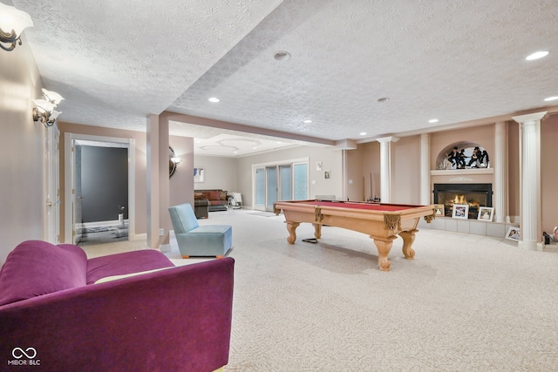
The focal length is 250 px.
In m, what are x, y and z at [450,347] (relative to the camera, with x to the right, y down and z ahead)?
(1.14, 1.07, 1.65)

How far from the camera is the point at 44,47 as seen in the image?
2033 mm

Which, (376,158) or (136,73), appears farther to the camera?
(376,158)

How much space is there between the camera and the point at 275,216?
8.56 m

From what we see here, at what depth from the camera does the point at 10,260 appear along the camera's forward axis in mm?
1121

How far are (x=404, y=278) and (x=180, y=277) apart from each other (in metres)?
2.62

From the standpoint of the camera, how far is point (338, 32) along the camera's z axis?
2061 millimetres

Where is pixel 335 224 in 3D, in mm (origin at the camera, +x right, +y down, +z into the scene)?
(806, 550, 3578)

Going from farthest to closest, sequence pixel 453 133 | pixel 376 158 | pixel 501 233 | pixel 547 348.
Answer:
pixel 376 158 → pixel 453 133 → pixel 501 233 → pixel 547 348

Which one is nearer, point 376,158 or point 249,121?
point 249,121

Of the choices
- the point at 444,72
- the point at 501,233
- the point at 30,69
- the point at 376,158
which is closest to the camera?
the point at 30,69

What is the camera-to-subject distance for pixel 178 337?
1.13 m

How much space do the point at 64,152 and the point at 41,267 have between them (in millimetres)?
4296

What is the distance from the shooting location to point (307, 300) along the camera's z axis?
2.31m

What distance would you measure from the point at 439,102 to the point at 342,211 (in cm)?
234

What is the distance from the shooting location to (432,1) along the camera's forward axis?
172 centimetres

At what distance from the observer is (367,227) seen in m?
3.15

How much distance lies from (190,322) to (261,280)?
5.68ft

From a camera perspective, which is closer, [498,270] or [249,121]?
[498,270]

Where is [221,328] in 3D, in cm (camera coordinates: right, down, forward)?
(-29, 72, 126)

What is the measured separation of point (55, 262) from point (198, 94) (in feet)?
8.94

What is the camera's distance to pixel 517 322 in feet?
6.35

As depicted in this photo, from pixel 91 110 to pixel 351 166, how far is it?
249 inches
